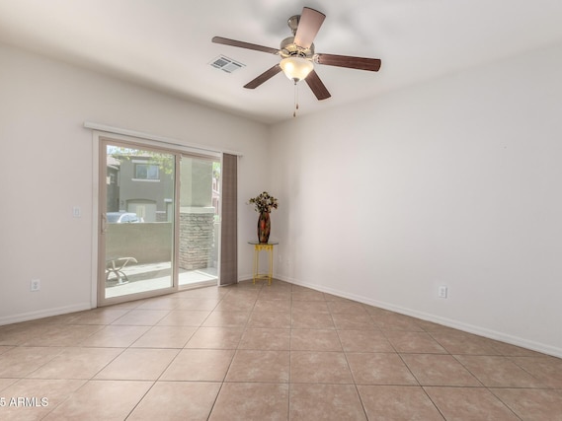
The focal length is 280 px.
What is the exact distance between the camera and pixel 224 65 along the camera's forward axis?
10.1 ft

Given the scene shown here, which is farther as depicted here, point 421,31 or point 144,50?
point 144,50

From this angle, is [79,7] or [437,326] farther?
[437,326]

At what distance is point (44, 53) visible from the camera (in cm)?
304

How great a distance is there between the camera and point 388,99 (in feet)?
11.7

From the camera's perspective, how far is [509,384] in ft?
6.42

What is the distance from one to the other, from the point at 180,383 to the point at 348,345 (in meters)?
1.42

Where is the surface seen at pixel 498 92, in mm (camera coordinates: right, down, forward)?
(2161, -1176, 2709)

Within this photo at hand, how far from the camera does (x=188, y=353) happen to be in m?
2.42

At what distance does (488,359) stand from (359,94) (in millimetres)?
3180

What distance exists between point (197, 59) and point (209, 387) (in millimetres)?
2990

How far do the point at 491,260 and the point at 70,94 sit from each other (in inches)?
189

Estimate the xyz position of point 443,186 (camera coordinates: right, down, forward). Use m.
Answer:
(1.82, -0.26, 3.07)

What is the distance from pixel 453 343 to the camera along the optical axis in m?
2.59

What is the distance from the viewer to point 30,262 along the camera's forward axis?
3.06 metres

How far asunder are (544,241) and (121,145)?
183 inches

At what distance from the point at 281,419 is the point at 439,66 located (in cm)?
343

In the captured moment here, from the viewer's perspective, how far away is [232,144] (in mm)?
4712

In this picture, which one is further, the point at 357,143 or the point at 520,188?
the point at 357,143

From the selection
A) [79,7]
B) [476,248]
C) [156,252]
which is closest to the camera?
[79,7]

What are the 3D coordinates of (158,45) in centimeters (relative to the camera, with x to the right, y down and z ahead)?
(-116, -158, 277)

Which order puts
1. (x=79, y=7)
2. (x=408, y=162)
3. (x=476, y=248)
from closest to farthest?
(x=79, y=7) < (x=476, y=248) < (x=408, y=162)

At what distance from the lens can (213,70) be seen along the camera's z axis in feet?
10.5
